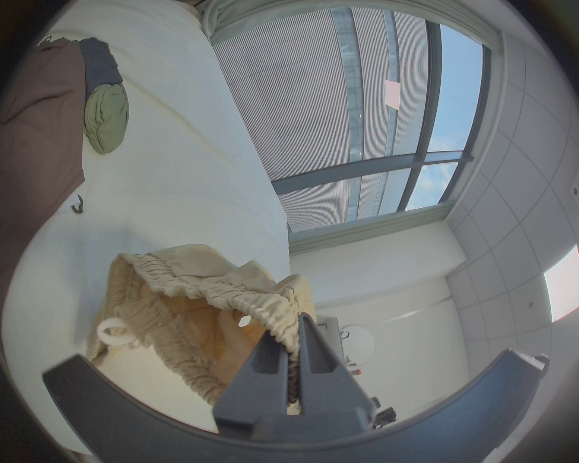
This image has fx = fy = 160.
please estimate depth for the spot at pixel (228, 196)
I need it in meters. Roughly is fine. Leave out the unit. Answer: 0.58
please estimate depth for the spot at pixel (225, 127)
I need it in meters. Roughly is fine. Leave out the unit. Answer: 0.61
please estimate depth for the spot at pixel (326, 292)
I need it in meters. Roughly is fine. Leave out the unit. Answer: 1.97
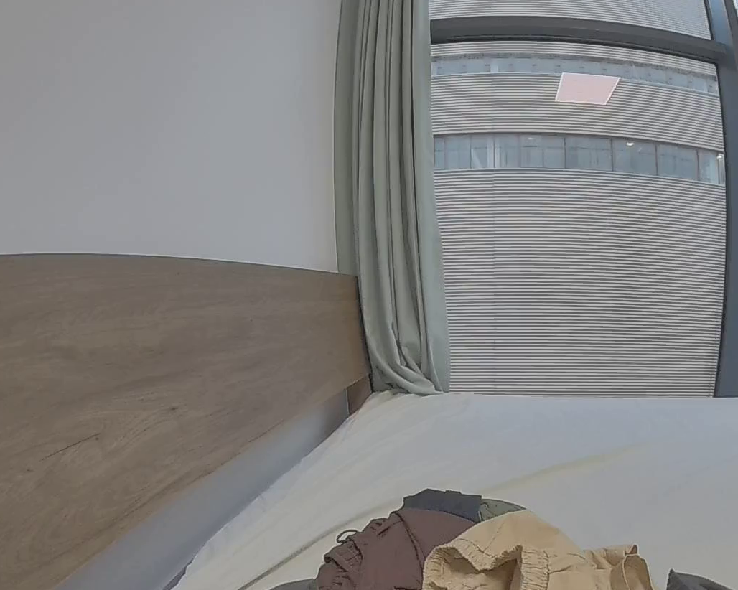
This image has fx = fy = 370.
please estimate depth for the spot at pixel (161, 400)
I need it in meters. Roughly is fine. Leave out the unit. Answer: 0.60
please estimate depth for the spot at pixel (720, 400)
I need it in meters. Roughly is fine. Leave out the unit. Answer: 0.98
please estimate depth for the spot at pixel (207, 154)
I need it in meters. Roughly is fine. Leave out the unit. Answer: 0.86
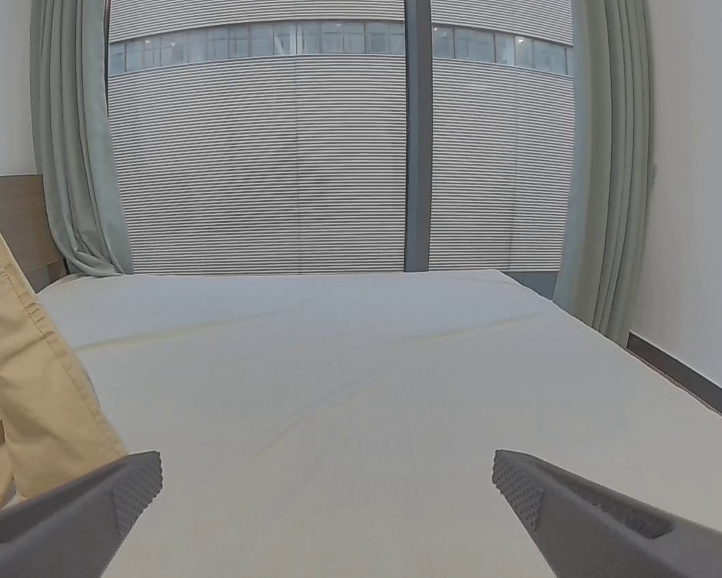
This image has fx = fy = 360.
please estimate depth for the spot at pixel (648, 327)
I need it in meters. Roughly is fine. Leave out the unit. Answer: 1.43
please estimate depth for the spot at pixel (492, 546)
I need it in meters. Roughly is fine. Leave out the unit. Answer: 0.35
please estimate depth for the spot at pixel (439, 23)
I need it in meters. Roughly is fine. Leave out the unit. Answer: 1.27
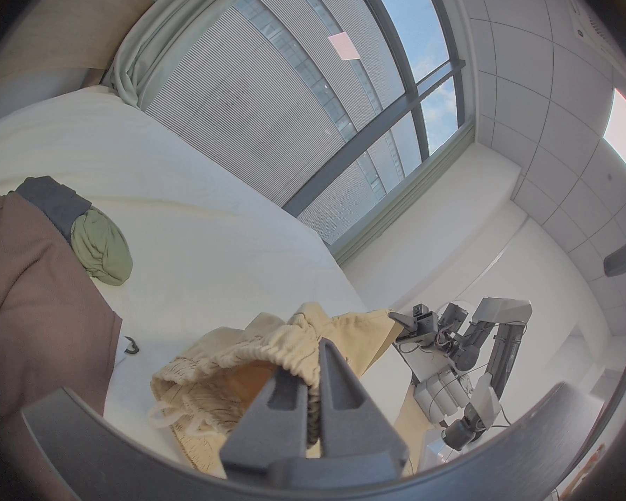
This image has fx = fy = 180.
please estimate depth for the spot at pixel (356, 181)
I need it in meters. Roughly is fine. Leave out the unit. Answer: 1.64
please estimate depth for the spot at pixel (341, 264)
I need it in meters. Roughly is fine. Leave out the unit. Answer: 2.20
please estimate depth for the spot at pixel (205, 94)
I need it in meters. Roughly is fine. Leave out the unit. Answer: 0.72
